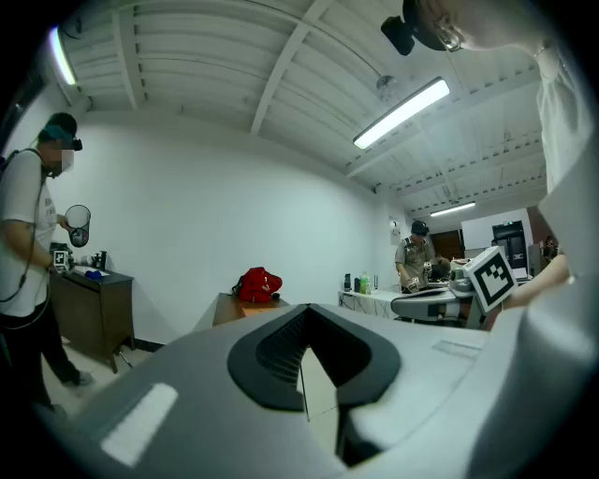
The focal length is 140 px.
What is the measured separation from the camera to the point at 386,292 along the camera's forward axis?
1.690 metres

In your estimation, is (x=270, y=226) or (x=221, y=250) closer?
(x=221, y=250)

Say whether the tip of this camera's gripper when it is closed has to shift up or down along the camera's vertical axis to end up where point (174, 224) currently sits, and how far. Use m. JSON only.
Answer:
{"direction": "up", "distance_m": 0.190}

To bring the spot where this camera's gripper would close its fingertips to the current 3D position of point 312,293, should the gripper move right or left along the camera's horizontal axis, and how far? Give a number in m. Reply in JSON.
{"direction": "right", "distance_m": 0.122}

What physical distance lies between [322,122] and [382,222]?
204.7 cm

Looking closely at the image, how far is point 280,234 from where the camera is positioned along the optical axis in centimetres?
159.7

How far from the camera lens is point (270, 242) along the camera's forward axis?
59.98 inches

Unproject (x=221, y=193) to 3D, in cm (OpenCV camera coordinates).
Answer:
(-84.0, -47.5, 132.8)

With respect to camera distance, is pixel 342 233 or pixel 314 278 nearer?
pixel 314 278

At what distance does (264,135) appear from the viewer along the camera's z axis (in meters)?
1.667

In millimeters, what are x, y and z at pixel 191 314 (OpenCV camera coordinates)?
(-1031, 717, 1029)

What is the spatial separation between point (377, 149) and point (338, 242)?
154.3 centimetres

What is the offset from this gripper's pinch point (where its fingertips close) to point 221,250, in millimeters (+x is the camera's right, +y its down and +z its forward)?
(-792, 63, 1161)

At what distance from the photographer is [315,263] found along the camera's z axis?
177.0 cm

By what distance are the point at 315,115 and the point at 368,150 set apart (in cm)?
99.2

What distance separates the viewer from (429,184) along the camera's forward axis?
2214mm

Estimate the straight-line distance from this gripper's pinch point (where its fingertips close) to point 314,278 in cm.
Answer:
169.2

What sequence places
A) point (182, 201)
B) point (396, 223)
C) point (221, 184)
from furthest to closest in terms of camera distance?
point (396, 223) → point (221, 184) → point (182, 201)

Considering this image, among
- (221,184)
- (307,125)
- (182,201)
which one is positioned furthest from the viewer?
(307,125)

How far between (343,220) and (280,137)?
1567mm

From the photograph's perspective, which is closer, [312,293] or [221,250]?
[221,250]

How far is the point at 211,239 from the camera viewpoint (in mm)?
1239

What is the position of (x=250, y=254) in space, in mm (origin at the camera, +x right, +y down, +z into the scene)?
(-529, 161, 1405)

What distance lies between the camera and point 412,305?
0.586 ft

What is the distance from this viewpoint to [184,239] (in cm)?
111.0

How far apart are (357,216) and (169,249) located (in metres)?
2.599

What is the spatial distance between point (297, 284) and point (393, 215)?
2443mm
